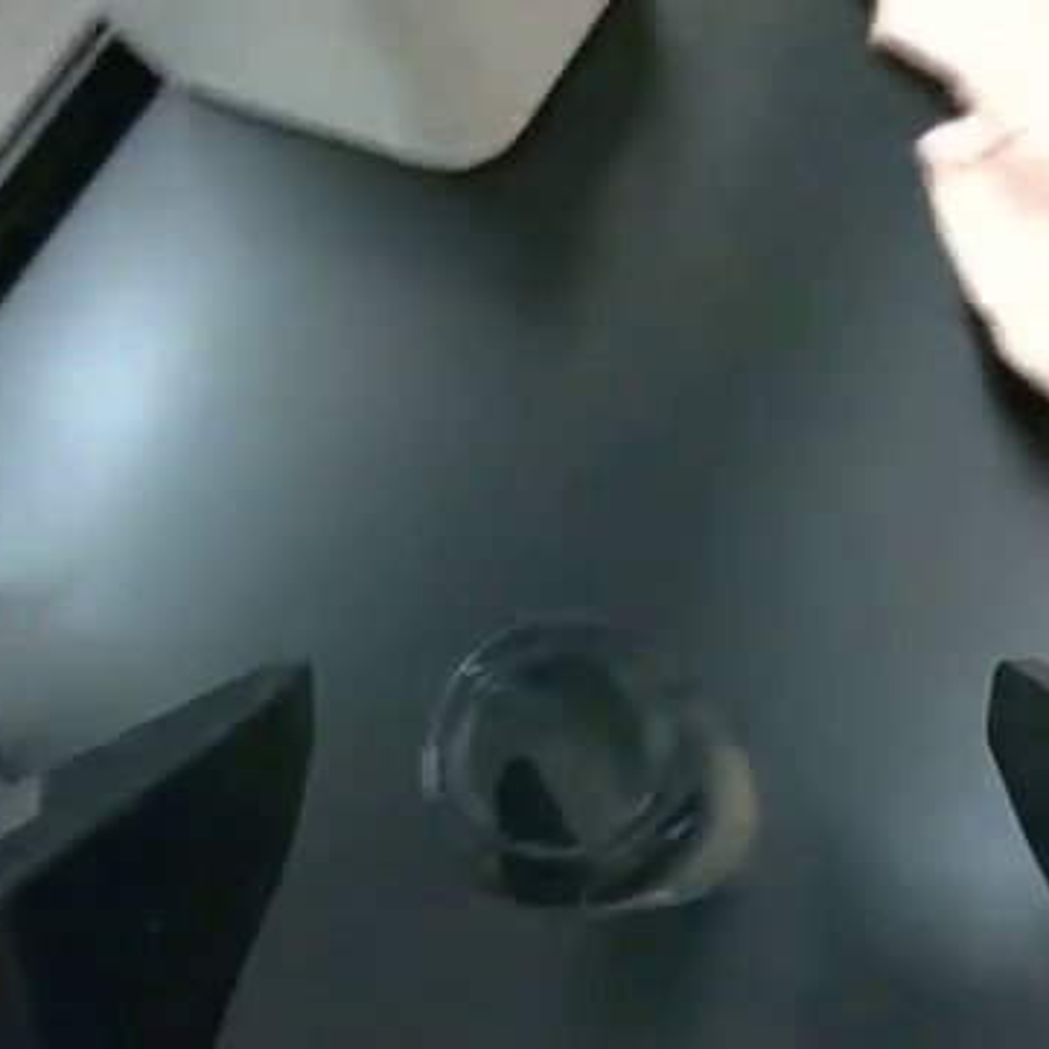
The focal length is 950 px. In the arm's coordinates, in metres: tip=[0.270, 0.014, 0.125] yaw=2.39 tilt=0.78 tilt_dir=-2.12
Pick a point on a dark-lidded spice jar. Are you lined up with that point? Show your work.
Dark-lidded spice jar: at (590, 764)
Spot straight below the gripper: (683, 746)
Error right in the picture ≈ -0.015 m
Error up in the picture ≈ -0.002 m
Picture right, in the arm's axes = (cos(yaw), sin(yaw)) = (cos(2.39), sin(2.39)) = (-0.731, 0.683)
Picture up, in the arm's axes = (-sin(yaw), cos(yaw)) = (-0.683, -0.731)
Move = error right · picture right + error up · picture up = -0.015 · (-0.731, 0.683) + (-0.002) · (-0.683, -0.731) = (0.012, -0.009) m
Goal = tip + move = (0.270, 0.014) + (0.012, -0.009) = (0.282, 0.005) m
Length of the move = √(0.012² + (-0.009)²) = 0.015 m
Lined up (within 0.02 m)? 0.015 < 0.02, so yes
